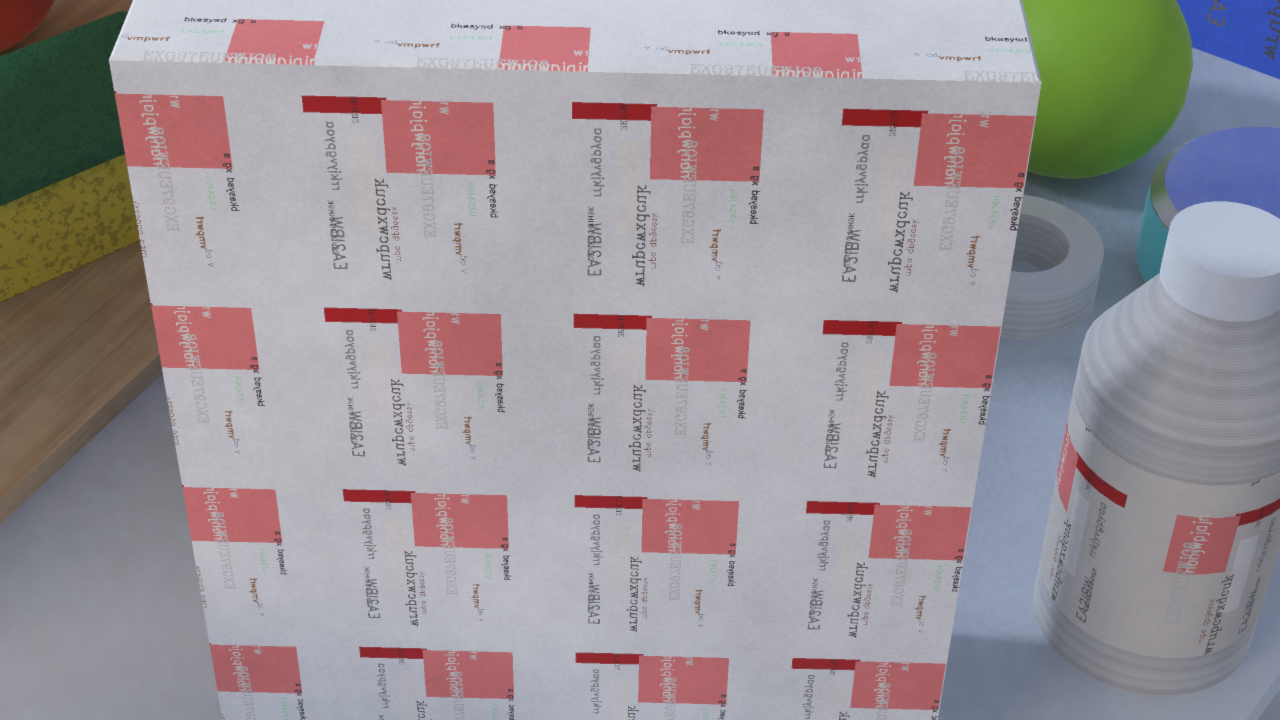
Prompt: State how much farther from the camera the spot at pixel (2, 11) is than the spot at pixel (248, 199).
Response: 32.9 cm

Prompt: State how much farther from the camera the spot at pixel (131, 330) is than the spot at pixel (316, 185).
Response: 24.4 cm

Prompt: State how much farther from the camera the spot at pixel (1124, 334) is than the spot at pixel (275, 238).
Response: 9.4 cm

Prompt: How far away does the bottle at pixel (1172, 466) sit from the point where this was shot?
Response: 50.0 cm

Prompt: Please tell me the depth of the spot at pixel (1134, 625) as seen from the camera.
Response: 53.6 cm

Prompt: How far is the spot at pixel (275, 238) to the bottle at pixel (1172, 466)?
Response: 22.4 cm

